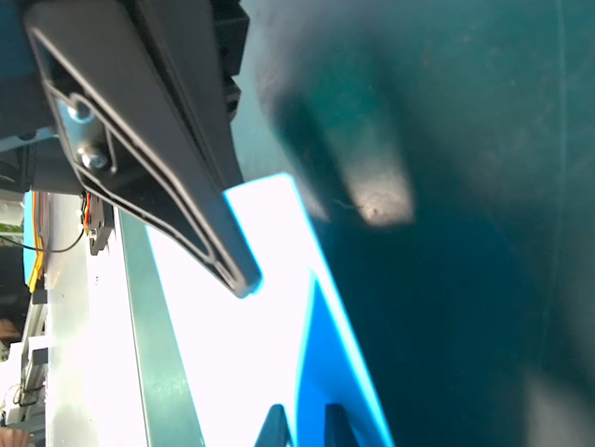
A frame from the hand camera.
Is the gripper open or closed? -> The gripper looks closed.
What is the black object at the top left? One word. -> Gripper
Tell me how far the end effector's fingertips are from the raised paper at (332, 347). No need to be exact. -> 1 inch
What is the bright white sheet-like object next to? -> The black gripper finger
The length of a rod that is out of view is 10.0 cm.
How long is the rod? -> 10.0 cm
